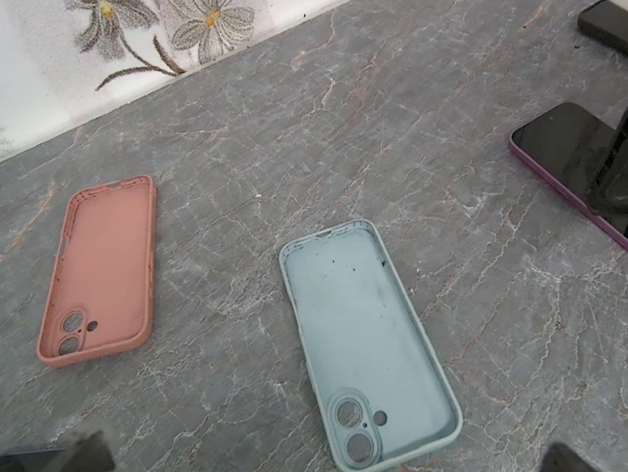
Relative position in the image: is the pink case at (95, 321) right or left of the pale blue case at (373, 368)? left
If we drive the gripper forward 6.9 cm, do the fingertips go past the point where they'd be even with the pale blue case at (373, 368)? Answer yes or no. no
